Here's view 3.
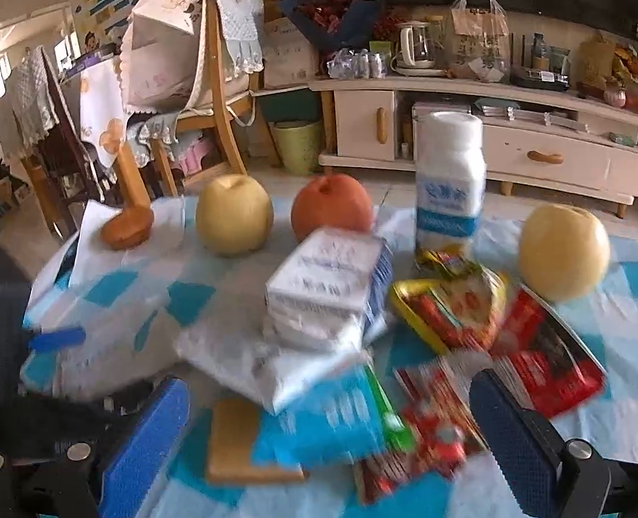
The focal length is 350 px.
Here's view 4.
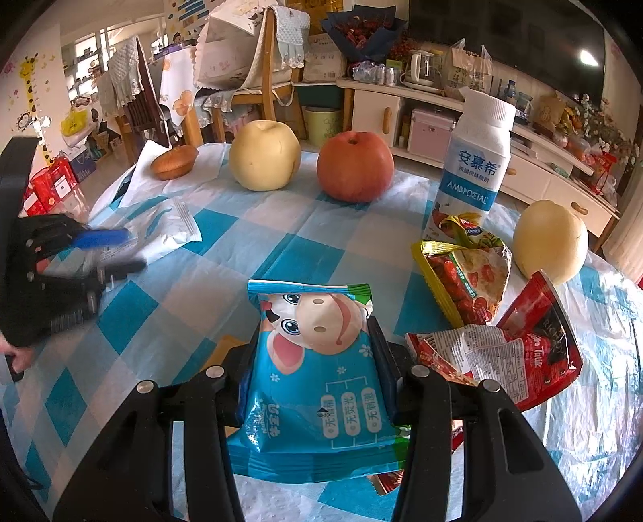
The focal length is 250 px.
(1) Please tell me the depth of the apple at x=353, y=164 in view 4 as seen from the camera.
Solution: Depth: 206 millimetres.
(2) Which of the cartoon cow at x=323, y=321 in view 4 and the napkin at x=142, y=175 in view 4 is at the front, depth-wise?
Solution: I'd say the cartoon cow.
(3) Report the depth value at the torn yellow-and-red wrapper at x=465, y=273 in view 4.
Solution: Roughly 143 millimetres from the viewpoint.
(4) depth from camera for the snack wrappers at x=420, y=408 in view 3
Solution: 161 millimetres.
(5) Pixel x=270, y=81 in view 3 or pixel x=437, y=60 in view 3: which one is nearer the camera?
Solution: That would be pixel x=437, y=60 in view 3.
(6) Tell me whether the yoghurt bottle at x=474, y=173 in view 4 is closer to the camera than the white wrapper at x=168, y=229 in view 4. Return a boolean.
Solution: true
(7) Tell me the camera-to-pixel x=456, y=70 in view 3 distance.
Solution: Its depth is about 1104 millimetres.
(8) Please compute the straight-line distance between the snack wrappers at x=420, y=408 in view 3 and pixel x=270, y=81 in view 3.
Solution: I'd say 1603 millimetres.
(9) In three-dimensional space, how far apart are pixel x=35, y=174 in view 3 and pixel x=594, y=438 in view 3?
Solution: I'd say 2377 millimetres.
